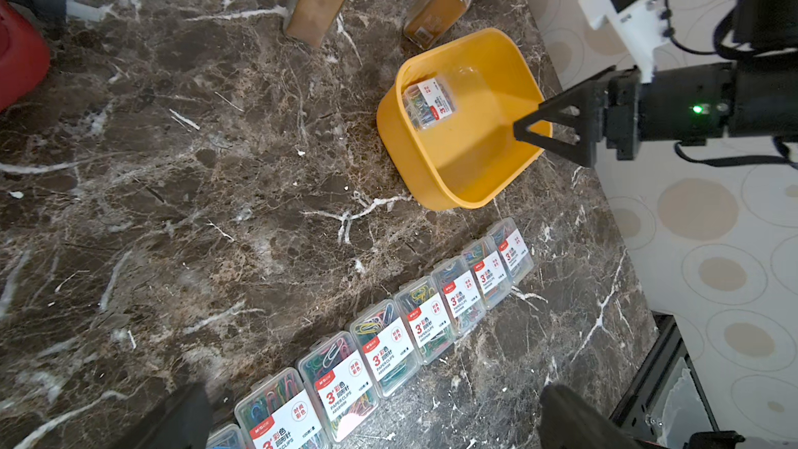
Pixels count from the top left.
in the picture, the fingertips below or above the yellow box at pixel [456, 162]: below
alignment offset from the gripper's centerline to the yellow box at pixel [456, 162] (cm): right: 10.9 and down: 6.6
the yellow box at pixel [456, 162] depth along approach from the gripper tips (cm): 35.9
